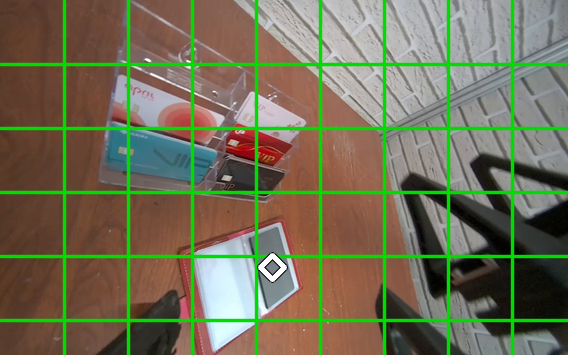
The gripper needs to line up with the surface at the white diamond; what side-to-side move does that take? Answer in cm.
0.6 centimeters left
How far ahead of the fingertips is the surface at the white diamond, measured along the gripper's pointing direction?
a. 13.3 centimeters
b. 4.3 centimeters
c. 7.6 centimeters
a.
